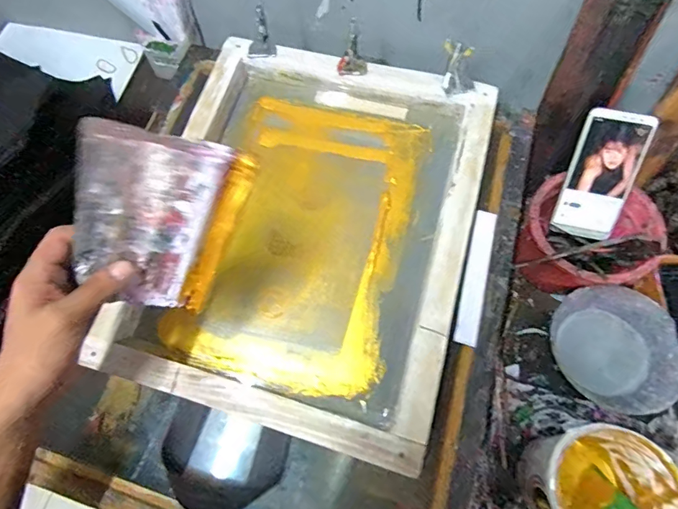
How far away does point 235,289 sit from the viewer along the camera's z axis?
50.0 cm

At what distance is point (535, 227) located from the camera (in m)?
0.59

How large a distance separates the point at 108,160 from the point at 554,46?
0.61 m

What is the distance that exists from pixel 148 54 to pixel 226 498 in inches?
28.26

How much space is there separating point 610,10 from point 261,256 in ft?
1.66

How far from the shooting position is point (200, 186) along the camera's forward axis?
0.30 meters

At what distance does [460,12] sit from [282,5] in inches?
10.89

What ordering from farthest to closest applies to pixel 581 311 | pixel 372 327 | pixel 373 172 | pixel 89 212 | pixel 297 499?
1. pixel 581 311
2. pixel 373 172
3. pixel 372 327
4. pixel 297 499
5. pixel 89 212

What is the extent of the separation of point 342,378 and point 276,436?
91mm

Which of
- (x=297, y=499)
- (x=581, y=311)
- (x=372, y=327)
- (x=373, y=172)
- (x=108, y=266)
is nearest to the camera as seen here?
(x=108, y=266)

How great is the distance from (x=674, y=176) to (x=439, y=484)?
489 millimetres

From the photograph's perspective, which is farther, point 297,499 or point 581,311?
point 581,311

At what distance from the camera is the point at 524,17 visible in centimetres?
61.8

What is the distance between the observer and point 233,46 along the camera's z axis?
0.58 metres

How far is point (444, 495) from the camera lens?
1.438 ft

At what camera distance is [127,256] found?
33.1 cm

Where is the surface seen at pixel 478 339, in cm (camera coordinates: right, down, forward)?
(14.9, 9.2, 49.3)

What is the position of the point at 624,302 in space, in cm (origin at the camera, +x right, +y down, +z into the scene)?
(37.2, 6.3, 61.5)

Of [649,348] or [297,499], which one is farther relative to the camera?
[649,348]

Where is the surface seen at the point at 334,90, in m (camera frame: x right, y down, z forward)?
(-0.009, -0.221, 0.594)

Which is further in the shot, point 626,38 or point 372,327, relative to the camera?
point 626,38

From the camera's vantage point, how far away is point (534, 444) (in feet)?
1.93

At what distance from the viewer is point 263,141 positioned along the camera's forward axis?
575mm
